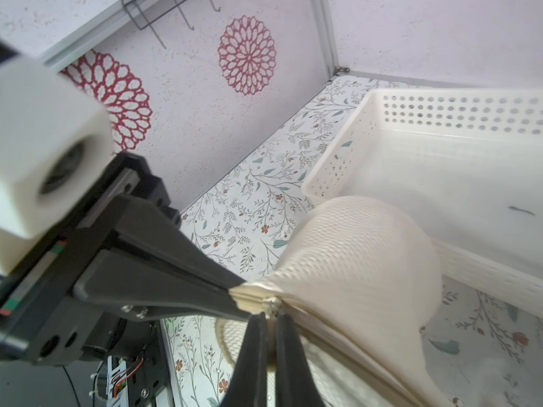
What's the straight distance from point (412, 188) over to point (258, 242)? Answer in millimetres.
~284 mm
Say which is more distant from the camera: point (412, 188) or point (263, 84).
point (263, 84)
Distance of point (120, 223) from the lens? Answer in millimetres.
~112 mm
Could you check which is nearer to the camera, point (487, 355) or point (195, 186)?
point (487, 355)
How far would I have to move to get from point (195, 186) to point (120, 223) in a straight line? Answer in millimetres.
~602 mm
